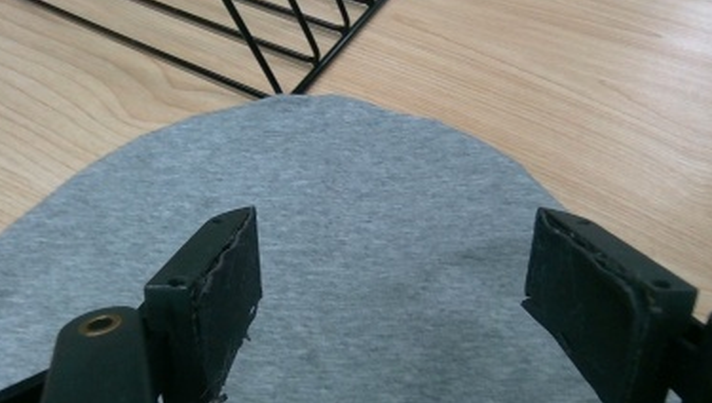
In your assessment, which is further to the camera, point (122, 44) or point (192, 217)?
point (122, 44)

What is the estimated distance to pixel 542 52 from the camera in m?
0.224

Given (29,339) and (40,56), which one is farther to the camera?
(40,56)

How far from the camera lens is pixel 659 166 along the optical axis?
0.598 ft

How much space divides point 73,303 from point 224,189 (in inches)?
2.54

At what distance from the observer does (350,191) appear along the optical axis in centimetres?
16.6

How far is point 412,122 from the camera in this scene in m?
0.183

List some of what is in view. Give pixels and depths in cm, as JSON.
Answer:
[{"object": "grey cloth", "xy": [356, 227], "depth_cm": 15.7}]

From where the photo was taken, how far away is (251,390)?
0.414ft

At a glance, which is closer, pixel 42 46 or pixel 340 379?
pixel 340 379

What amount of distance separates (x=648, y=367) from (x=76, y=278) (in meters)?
0.165

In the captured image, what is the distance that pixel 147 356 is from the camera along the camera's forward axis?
0.186 feet

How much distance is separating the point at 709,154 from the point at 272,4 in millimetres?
235

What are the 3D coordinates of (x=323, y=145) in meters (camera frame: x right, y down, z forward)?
(-0.014, -0.024, 0.177)

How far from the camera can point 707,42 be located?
0.762ft

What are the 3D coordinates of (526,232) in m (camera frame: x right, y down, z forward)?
(0.063, 0.012, 0.150)

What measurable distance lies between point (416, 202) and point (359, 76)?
0.082 meters

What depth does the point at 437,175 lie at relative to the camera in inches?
6.61
